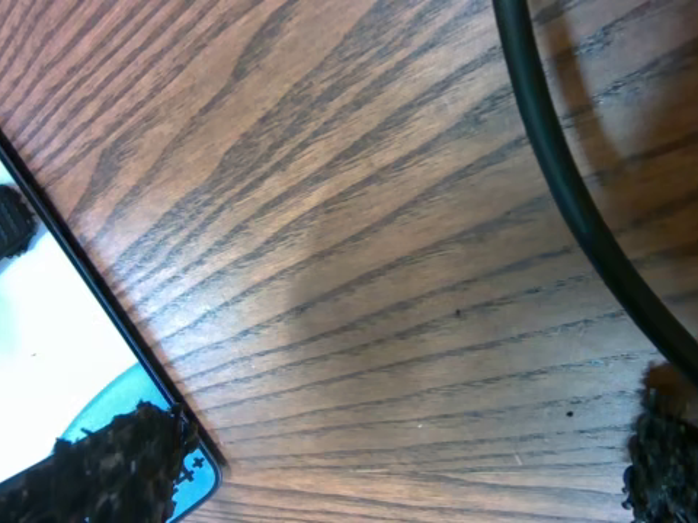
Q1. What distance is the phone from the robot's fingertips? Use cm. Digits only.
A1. 18.4

